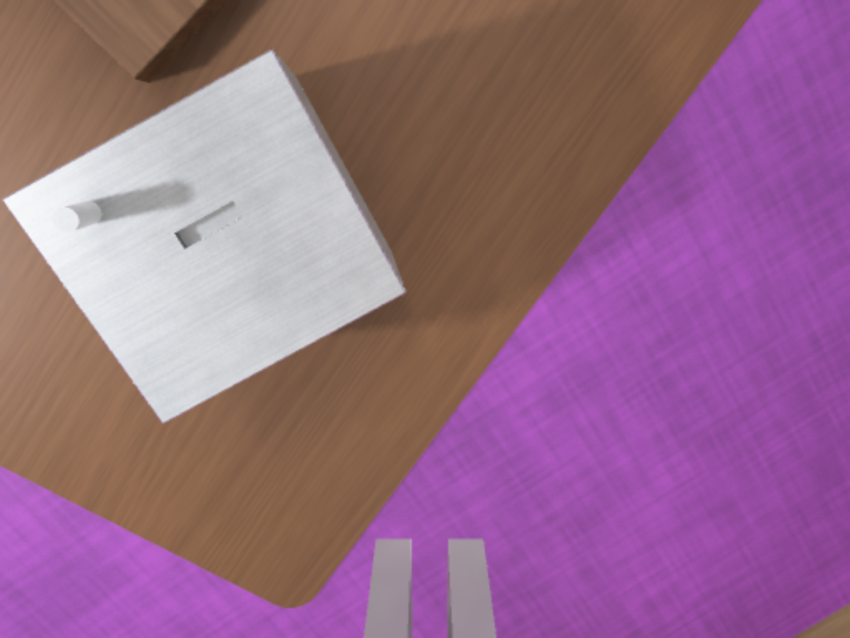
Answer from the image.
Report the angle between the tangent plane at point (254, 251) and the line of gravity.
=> about 90°
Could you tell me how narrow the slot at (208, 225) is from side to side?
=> about 5 mm
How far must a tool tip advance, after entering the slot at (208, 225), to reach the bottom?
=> about 3 mm
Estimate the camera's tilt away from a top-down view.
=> about 16°
